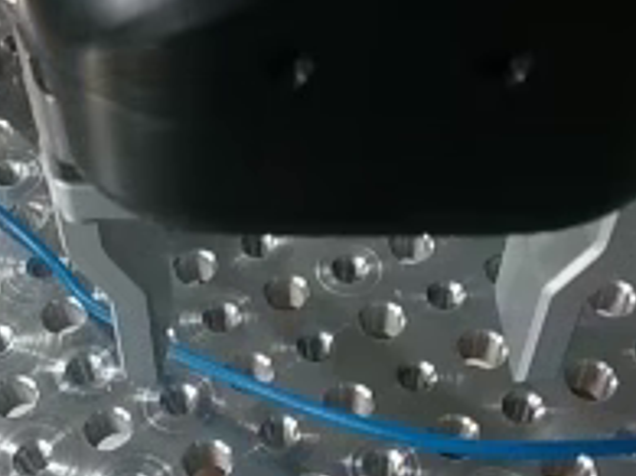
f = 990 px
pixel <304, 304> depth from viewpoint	0.197 m
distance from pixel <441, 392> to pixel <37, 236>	0.091 m
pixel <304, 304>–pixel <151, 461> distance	0.044 m
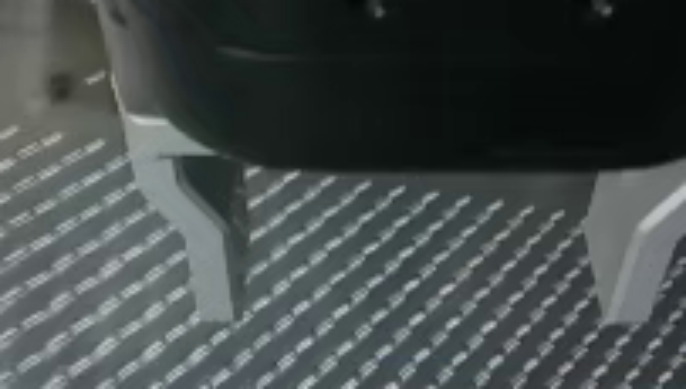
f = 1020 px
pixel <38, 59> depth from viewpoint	0.522 m
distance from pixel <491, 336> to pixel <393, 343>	0.055 m
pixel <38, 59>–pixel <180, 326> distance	0.164 m
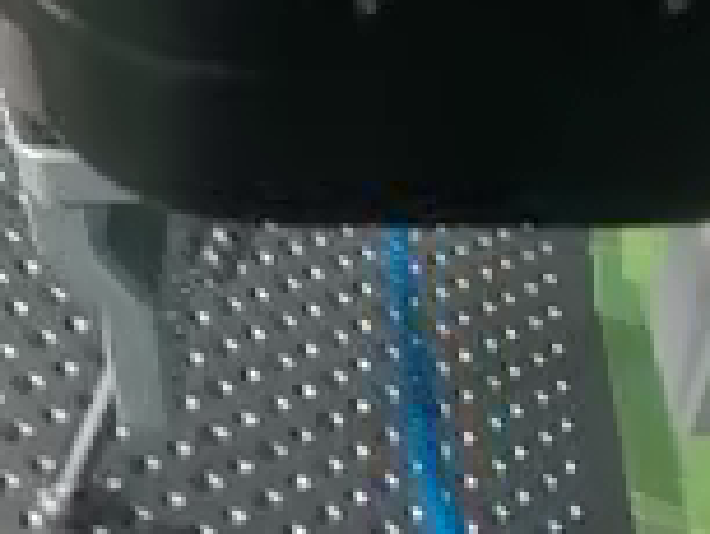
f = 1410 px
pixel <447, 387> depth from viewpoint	0.503 m
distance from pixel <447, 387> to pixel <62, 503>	0.158 m
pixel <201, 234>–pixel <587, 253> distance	0.176 m
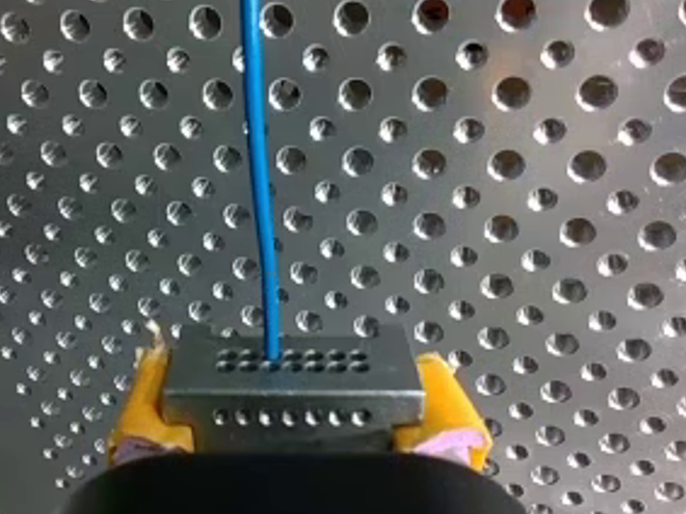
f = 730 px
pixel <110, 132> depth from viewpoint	0.223 m
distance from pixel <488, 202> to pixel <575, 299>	0.042 m
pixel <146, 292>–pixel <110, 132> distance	0.062 m
